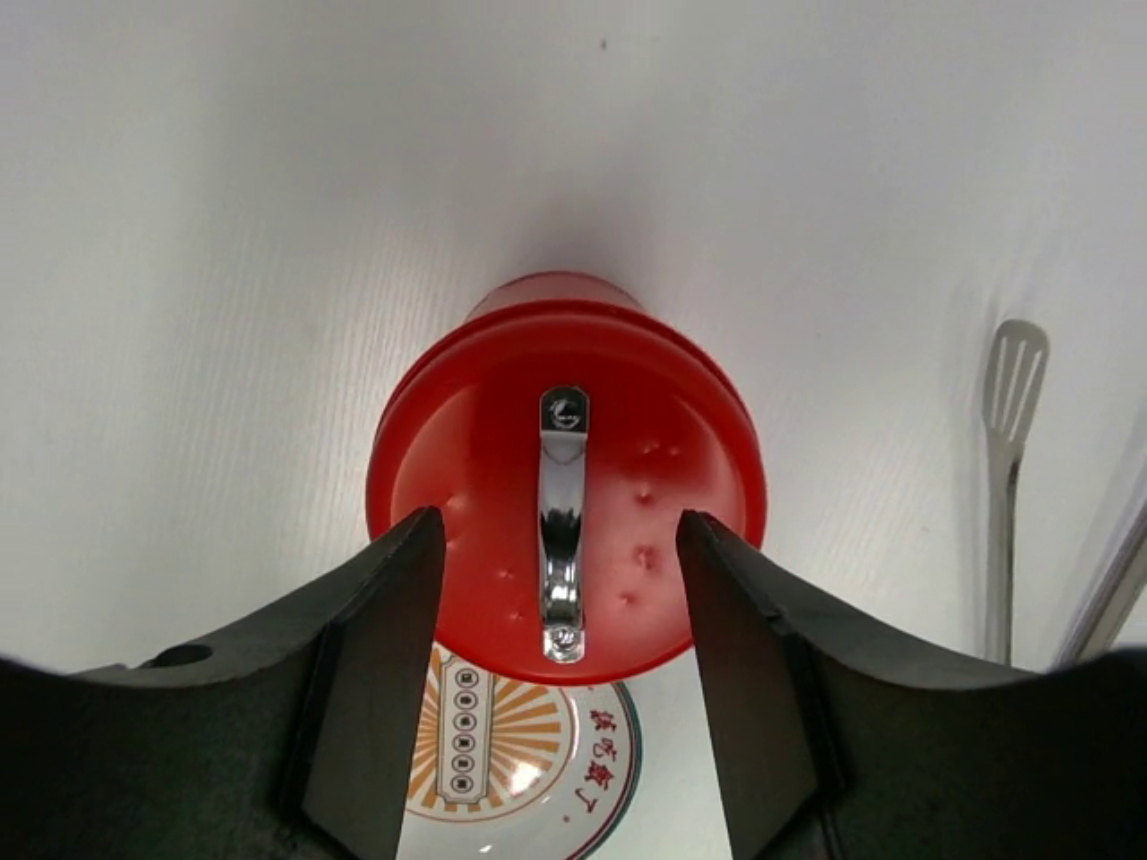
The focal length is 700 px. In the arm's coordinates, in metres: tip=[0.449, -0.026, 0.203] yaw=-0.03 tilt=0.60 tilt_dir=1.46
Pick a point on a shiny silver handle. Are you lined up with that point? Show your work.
Shiny silver handle: pixel (563, 524)
Going straight down, the gripper lands at: (563, 496)
Error right in the picture ~ -0.001 m
Error up in the picture ~ -0.008 m
Picture right, in the arm's axes = (cos(yaw), sin(yaw)) = (cos(-0.03), sin(-0.03)) = (1.000, -0.030)
Picture up, in the arm's axes = (-sin(yaw), cos(yaw)) = (0.030, 1.000)
Move = error right * picture right + error up * picture up = -0.001 * (1.000, -0.030) + (-0.008) * (0.030, 1.000) = (-0.001, -0.008) m
Goal = tip + move = (0.449, -0.026) + (-0.001, -0.008) = (0.448, -0.034) m
Length of the move = sqrt((-0.001)**2 + (-0.008)**2) = 0.008 m
Lined up (within 0.02 m)? 0.008 < 0.02, so yes
